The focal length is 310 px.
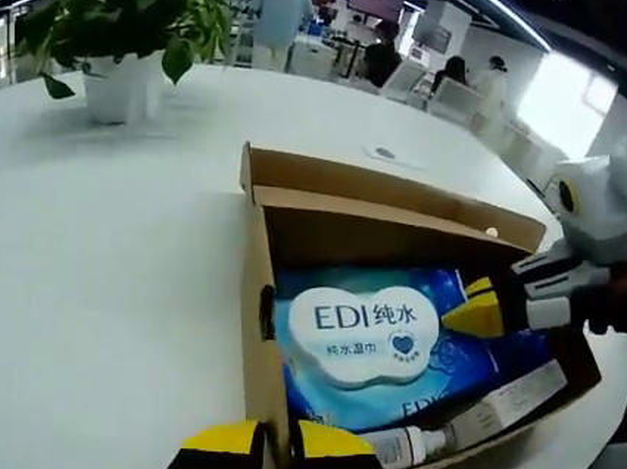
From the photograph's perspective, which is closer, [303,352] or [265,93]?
[303,352]

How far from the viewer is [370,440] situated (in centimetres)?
14.8

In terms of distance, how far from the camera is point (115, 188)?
0.980 ft

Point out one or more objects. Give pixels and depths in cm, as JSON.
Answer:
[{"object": "white bench", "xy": [15, 308], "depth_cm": 15.8}, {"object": "potted plant", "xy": [125, 36], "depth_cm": 30.2}]

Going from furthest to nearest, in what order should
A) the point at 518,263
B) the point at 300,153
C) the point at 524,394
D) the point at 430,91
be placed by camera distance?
the point at 430,91 → the point at 300,153 → the point at 518,263 → the point at 524,394

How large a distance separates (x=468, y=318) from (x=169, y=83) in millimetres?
776

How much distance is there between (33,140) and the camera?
0.345 metres

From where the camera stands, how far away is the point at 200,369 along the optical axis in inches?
7.20

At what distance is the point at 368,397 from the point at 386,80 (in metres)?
2.602

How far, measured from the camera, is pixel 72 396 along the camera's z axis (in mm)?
134

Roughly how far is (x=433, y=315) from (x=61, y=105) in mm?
770

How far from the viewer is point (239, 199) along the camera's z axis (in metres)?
0.338

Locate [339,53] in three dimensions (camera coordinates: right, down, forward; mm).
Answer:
(312, -1900, 2837)

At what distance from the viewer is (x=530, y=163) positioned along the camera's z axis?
3.687 meters

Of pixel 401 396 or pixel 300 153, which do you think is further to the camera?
pixel 300 153

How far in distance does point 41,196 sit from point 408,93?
2.862m

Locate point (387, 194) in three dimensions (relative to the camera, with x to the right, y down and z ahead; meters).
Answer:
(0.091, -0.050, 0.372)

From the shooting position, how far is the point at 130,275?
221 mm
